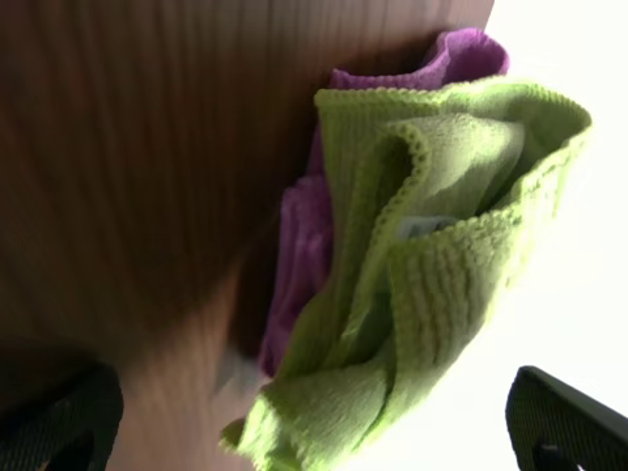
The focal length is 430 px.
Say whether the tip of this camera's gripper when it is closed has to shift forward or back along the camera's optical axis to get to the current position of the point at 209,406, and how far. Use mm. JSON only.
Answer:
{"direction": "forward", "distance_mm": 67}

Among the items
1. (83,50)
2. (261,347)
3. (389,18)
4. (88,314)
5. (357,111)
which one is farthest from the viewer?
(261,347)

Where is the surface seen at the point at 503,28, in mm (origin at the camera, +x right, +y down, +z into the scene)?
(120, -132, 270)

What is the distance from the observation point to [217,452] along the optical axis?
0.635 feet

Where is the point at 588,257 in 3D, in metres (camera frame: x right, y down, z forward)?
(0.210, 0.017, 0.325)

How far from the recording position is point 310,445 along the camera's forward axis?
0.282 ft

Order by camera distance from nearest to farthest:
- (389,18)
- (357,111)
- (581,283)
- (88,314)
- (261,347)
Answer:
(88,314)
(357,111)
(389,18)
(261,347)
(581,283)

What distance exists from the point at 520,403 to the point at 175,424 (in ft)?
0.364

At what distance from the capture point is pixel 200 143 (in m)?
0.092

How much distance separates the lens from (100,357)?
0.317 feet

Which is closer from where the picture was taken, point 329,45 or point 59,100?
point 59,100

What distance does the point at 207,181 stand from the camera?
0.328ft

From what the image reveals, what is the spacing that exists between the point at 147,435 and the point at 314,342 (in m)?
0.069

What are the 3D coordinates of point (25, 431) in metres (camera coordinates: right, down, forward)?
(-0.045, 0.031, 0.065)

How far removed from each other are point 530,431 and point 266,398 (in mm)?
55

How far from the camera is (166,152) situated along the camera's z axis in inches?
3.36

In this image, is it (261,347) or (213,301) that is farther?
(261,347)

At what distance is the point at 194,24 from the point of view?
7.7 cm

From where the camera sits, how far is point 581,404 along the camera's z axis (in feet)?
0.238

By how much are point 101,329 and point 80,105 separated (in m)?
0.050

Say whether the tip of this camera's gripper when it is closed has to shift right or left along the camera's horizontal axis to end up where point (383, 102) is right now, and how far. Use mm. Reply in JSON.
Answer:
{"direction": "right", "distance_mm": 20}

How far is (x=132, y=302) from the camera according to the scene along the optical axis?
97 millimetres

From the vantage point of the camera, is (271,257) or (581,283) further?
(581,283)

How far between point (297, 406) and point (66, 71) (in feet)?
0.243

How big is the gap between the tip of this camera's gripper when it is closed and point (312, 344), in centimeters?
1.2

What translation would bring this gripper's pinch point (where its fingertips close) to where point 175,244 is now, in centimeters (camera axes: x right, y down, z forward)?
(-3.1, -3.2, 0.6)

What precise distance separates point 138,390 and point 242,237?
5.1 centimetres
